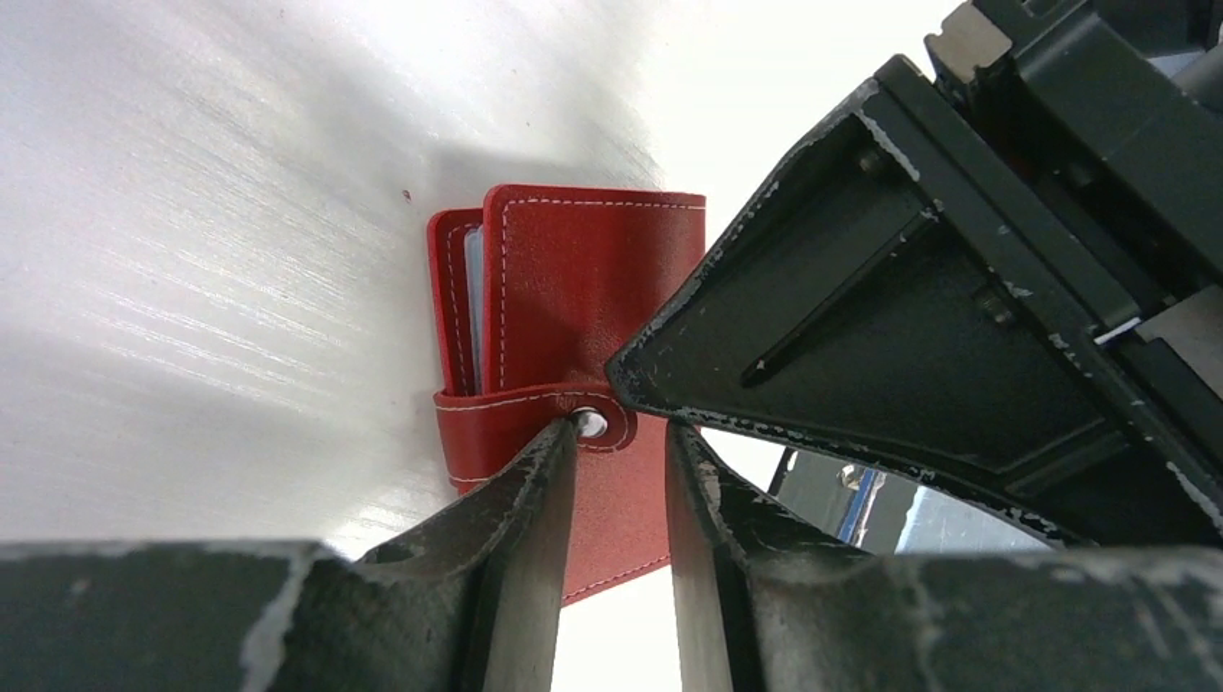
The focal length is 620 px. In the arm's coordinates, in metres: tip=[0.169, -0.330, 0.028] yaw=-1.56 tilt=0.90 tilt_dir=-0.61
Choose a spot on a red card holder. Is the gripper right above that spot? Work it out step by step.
Red card holder: pixel (592, 253)
Going straight down, the gripper lands at: (554, 399)
Gap right in the image ~ -0.003 m
Gap up in the image ~ 0.041 m
Image right, in the arm's axes = (cos(yaw), sin(yaw)) = (cos(-1.56), sin(-1.56)) = (0.011, -1.000)
Image up, in the arm's axes = (-sin(yaw), cos(yaw)) = (1.000, 0.011)
Move = gap right * image right + gap up * image up = -0.003 * (0.011, -1.000) + 0.041 * (1.000, 0.011) = (0.041, 0.003) m
Goal = tip + move = (0.169, -0.330) + (0.041, 0.003) = (0.210, -0.327) m
Distance to move = sqrt(0.041**2 + 0.003**2) = 0.041 m
Lined up (within 0.02 m)? 0.041 >= 0.02, so no
